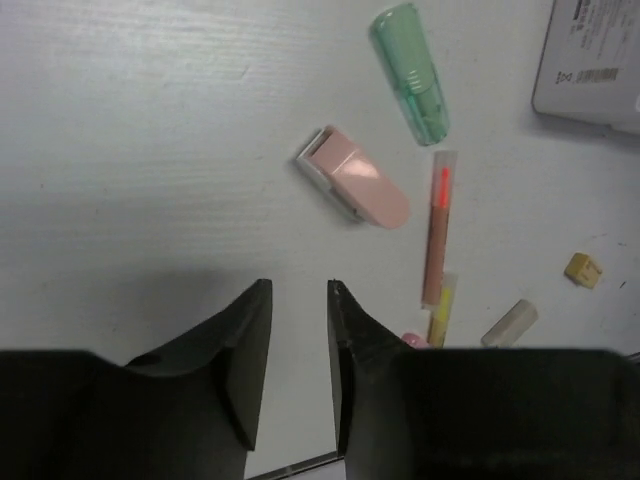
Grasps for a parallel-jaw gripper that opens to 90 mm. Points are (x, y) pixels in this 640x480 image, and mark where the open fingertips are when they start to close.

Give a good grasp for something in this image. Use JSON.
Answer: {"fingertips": [[318, 210], [371, 152]]}

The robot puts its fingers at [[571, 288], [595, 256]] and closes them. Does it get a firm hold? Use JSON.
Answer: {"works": true}

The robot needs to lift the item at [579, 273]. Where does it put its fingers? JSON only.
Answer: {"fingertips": [[567, 290], [593, 250]]}

